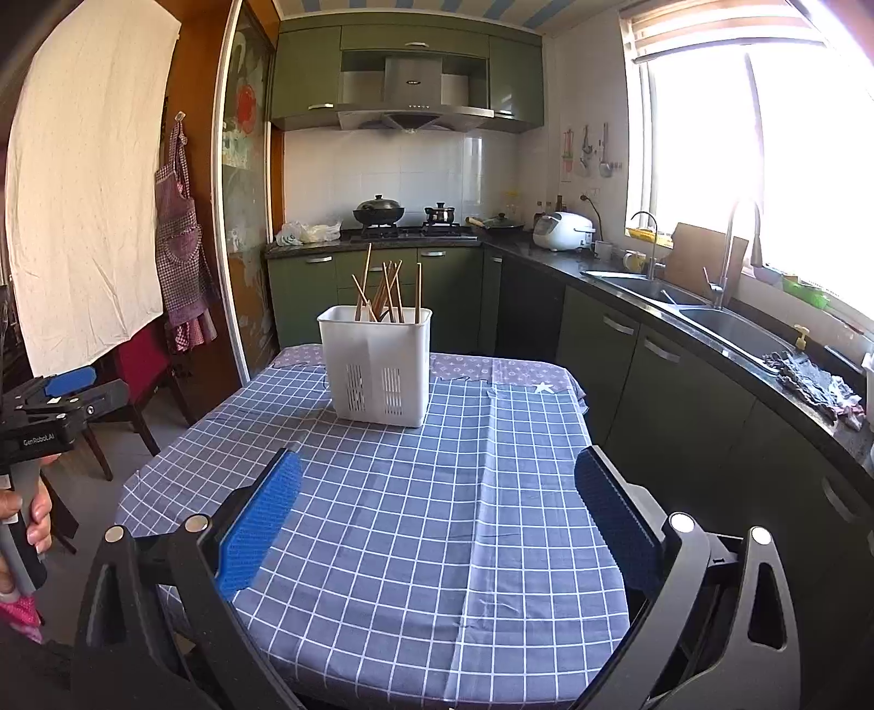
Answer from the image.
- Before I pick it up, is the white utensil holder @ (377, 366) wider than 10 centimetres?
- Yes
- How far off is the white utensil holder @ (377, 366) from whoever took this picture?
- Approx. 428 millimetres
